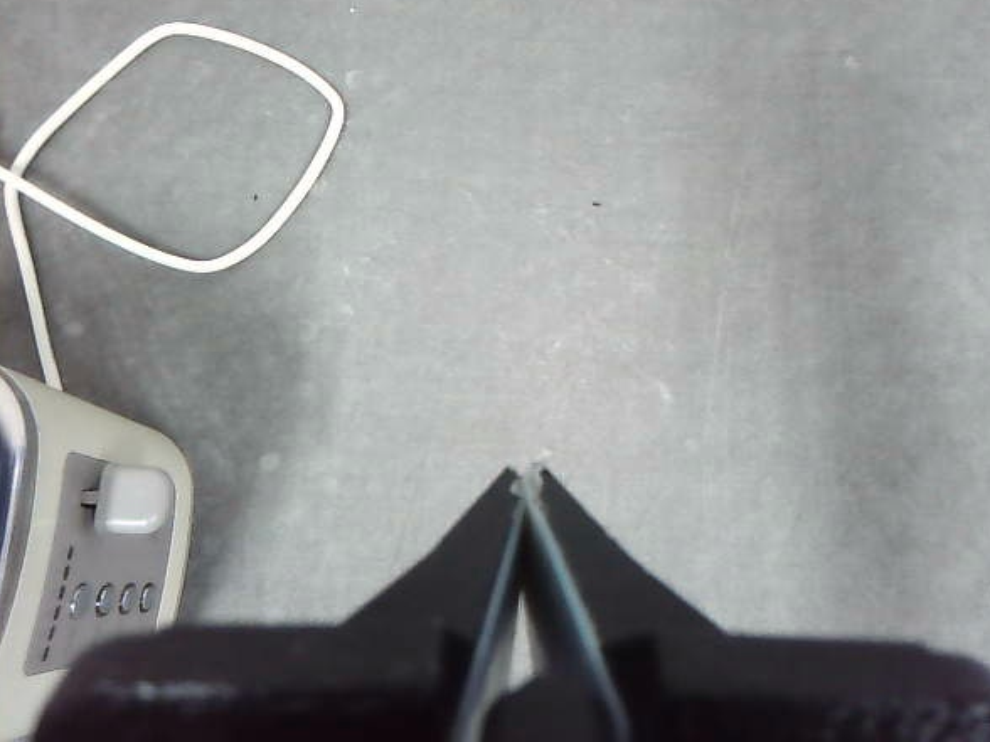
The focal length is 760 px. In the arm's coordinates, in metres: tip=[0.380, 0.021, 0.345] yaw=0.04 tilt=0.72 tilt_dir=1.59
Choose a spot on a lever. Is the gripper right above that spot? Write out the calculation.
Lever: at (128, 498)
Spot straight below the gripper: (517, 574)
Error right in the image ≈ -0.159 m
Error up in the image ≈ 0.020 m
Image right, in the arm's axes = (cos(yaw), sin(yaw)) = (cos(0.04), sin(0.04)) = (0.999, 0.040)
Image up, in the arm's axes = (-sin(yaw), cos(yaw)) = (-0.040, 0.999)
Move = error right × image right + error up × image up = -0.159 × (0.999, 0.040) + 0.020 × (-0.040, 0.999) = (-0.160, 0.014) m
Goal = tip + move = (0.380, 0.021) + (-0.160, 0.014) = (0.220, 0.035) m
Distance to move = √((-0.160)² + 0.014²) = 0.161 m
Lined up (within 0.02 m)? 0.161 ≥ 0.02, so no
